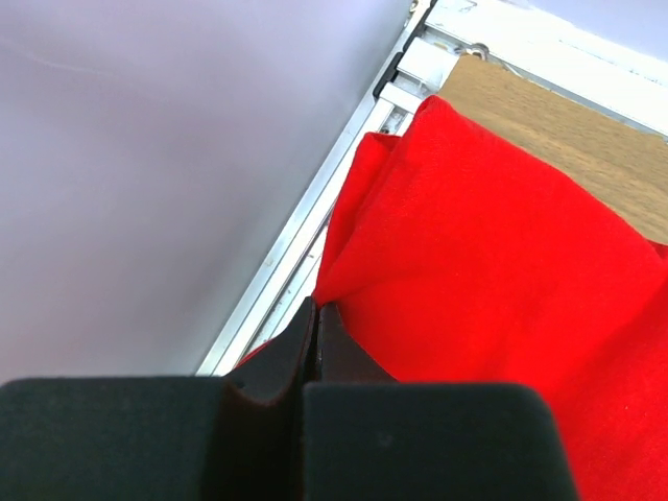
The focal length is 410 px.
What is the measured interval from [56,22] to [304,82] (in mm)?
114

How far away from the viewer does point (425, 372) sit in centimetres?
15.2

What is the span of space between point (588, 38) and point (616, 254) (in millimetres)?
111

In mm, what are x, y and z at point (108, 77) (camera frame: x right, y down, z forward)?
(-59, -46, 104)

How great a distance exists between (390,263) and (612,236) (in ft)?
0.287

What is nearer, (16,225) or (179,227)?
(16,225)

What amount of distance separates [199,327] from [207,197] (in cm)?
8.7

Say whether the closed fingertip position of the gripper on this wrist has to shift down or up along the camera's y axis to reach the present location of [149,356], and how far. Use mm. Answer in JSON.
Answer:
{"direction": "down", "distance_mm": 31}

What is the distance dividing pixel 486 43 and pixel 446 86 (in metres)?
0.031

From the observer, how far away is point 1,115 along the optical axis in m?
0.088

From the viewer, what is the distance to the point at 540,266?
0.155 meters

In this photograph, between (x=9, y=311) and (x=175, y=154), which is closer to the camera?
(x=9, y=311)

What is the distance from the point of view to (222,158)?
16.6cm

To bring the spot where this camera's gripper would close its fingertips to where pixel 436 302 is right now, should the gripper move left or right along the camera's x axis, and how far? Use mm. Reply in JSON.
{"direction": "right", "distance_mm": 43}

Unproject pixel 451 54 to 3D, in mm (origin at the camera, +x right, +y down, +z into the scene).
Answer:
(60, -106, 214)

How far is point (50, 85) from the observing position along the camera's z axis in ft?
0.305

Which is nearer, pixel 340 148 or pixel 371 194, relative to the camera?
pixel 371 194

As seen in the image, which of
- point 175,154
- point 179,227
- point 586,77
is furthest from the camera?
point 586,77

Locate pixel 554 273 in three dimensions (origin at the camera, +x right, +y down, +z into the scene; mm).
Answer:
(83, 7, 155)

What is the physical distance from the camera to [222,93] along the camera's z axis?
0.474 feet

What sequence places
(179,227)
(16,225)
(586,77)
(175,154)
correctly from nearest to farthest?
1. (16,225)
2. (175,154)
3. (179,227)
4. (586,77)

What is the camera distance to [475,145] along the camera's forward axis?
155 mm

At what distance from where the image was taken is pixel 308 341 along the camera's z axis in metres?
0.101

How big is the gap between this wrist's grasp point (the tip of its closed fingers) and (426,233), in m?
0.047

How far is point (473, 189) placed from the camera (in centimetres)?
15.4

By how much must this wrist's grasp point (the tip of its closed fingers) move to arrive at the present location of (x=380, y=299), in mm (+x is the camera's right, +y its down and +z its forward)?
(22, -3, 0)

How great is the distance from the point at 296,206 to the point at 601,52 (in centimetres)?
16.8
